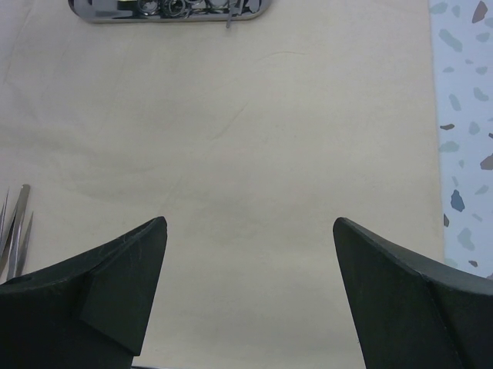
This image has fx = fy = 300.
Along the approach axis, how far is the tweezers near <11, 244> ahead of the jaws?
about 82 millimeters
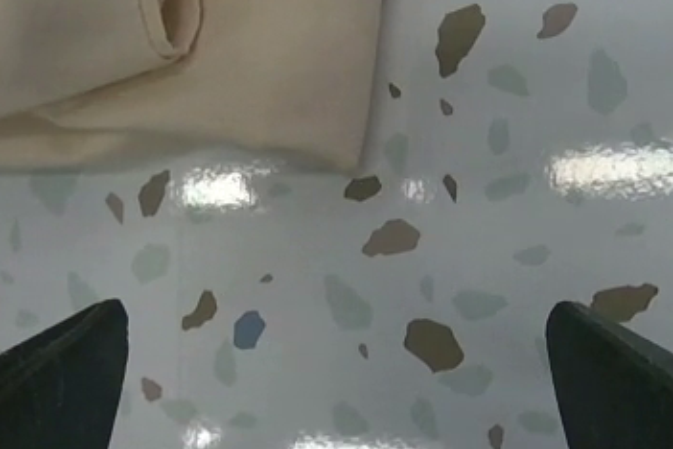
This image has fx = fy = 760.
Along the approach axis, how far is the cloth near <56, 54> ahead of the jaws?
about 125 millimeters
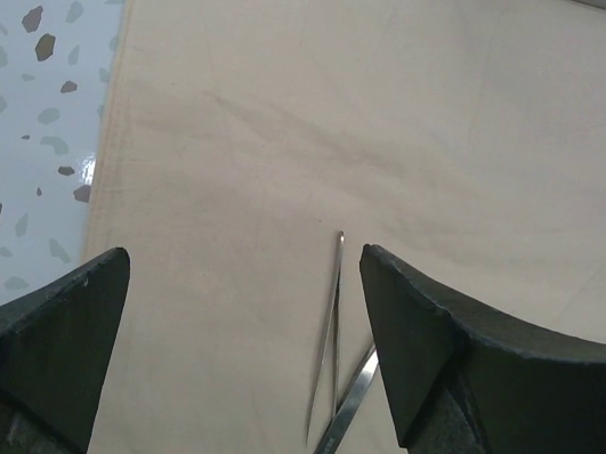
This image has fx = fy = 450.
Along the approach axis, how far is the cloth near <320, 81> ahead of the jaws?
about 180 millimeters
